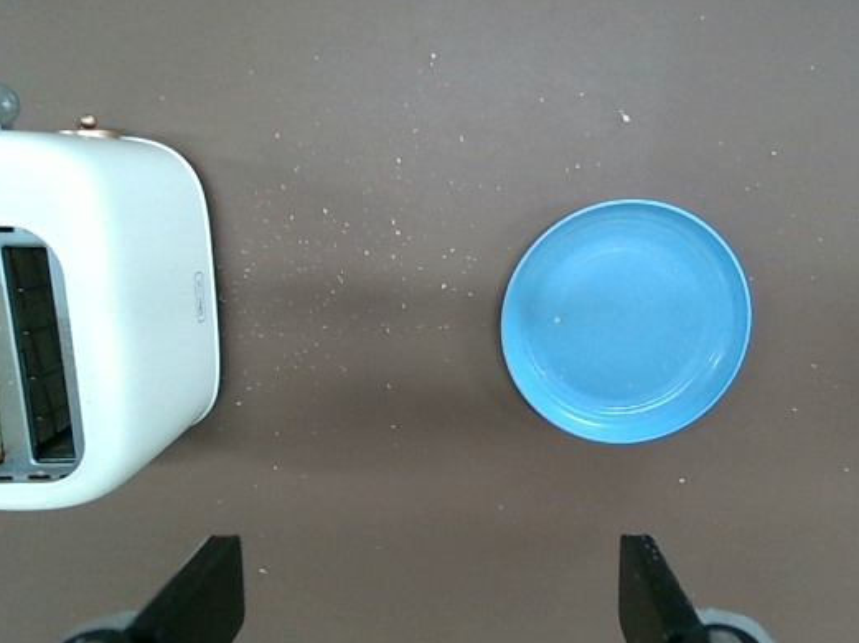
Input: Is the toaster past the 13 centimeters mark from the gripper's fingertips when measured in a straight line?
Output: Yep
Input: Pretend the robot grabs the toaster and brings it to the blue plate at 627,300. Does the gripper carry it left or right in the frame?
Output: Right
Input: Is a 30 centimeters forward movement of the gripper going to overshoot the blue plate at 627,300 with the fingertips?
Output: Nope
